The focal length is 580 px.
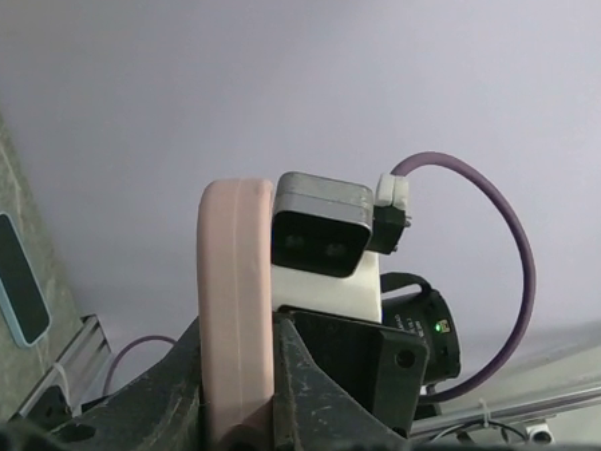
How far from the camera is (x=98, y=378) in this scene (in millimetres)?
807

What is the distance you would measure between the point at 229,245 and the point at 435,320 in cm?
25.5

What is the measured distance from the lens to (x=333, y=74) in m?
0.80

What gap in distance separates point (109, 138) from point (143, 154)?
0.168ft

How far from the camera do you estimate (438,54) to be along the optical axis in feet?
2.65

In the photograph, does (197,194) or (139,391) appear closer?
(139,391)

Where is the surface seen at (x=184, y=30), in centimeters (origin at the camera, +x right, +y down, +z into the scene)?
(-15.3, -25.4, 76.1)

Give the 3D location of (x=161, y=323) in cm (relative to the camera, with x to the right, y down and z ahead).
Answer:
(-21.5, 15.1, 87.6)

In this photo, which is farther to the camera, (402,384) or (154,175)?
(154,175)

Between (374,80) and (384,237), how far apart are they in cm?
59.4

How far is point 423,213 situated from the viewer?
877 millimetres

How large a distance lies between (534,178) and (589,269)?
0.632 feet

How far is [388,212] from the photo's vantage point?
0.810ft

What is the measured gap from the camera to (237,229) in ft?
0.34

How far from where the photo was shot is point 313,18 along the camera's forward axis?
77.4cm

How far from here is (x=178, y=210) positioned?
2.712 feet

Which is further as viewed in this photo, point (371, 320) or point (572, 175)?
point (572, 175)

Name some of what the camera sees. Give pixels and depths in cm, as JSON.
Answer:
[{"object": "pink case", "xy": [233, 283], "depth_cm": 10.0}]
